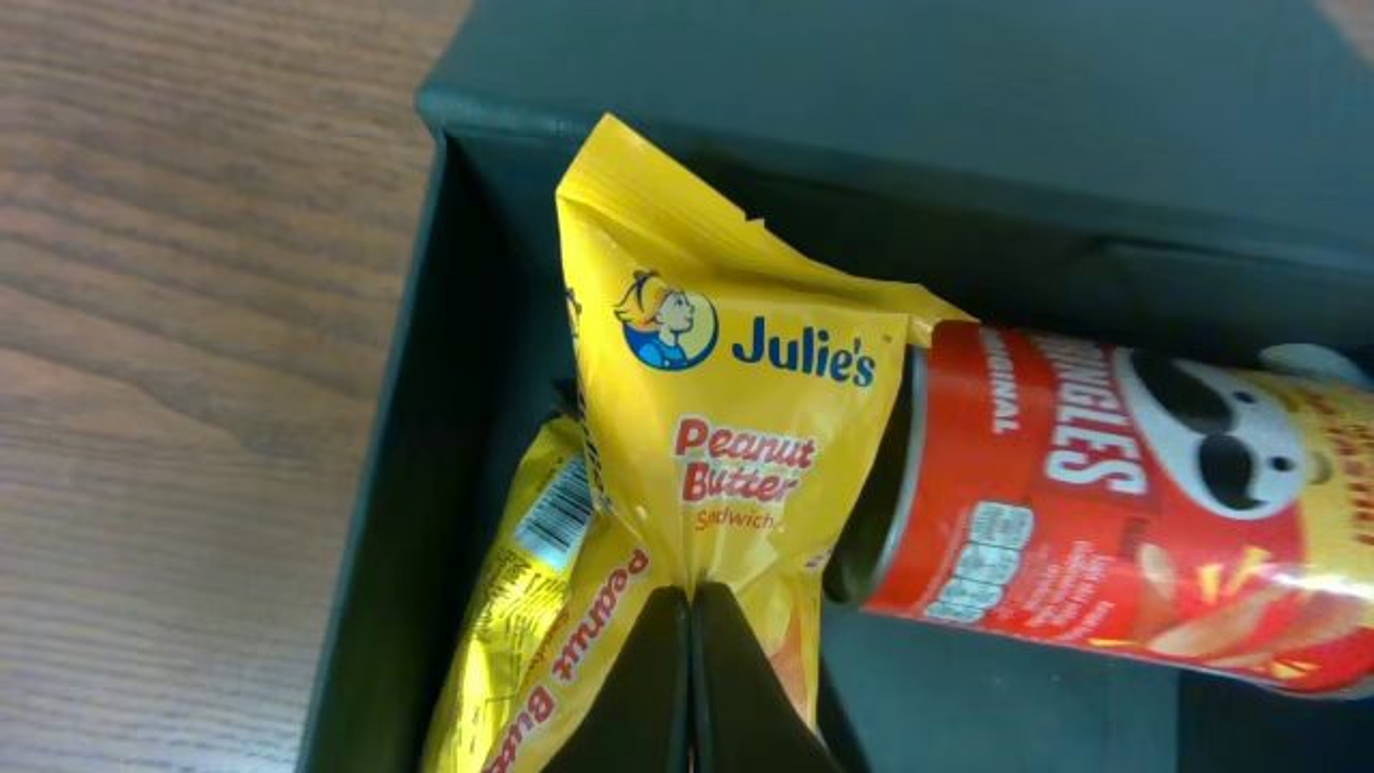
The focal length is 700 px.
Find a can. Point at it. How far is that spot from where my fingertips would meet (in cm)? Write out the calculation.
Where the fingertips would meet: pixel (679, 639), depth ≈ 9.5 cm
Can: pixel (1113, 507), depth ≈ 12.2 cm
Ahead = object depth - fingertip depth = 12.2 - 9.5 = 2.7 cm
Right of the fingertips ≈ 7.6 cm
Down from the fingertips ≈ -1.3 cm
Distance = sqrt(ahead^2 + right^2 + down^2) = sqrt(2.7^2 + 7.6^2 + (-1.3)^2) = 8.2 cm
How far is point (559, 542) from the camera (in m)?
0.145
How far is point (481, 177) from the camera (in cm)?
13.1
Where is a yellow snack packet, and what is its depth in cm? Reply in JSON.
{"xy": [741, 344], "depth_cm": 9.7}
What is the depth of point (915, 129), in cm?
11.9
